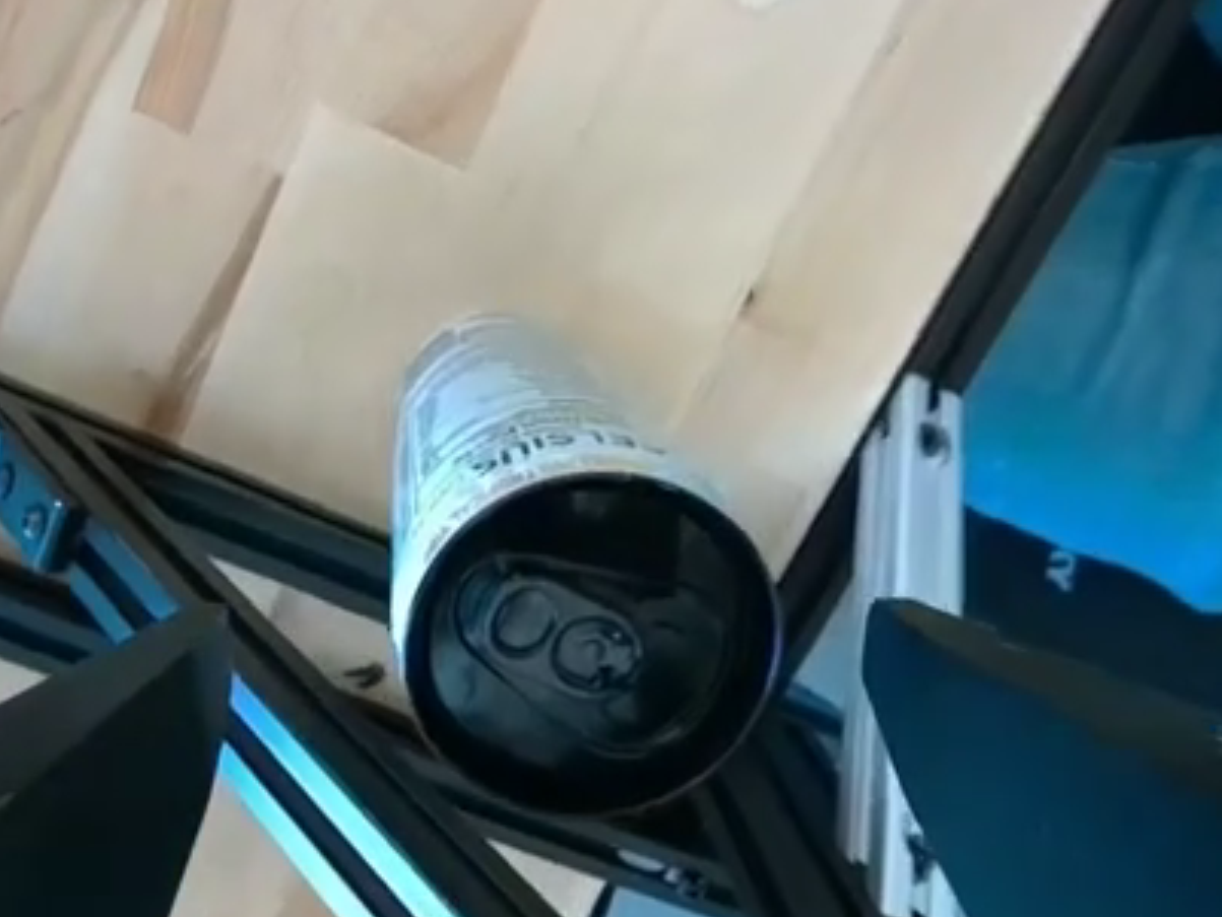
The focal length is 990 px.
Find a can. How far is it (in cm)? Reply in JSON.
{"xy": [586, 604], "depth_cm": 14.0}
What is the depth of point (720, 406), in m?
0.293
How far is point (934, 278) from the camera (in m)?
0.285
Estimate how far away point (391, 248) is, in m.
0.276
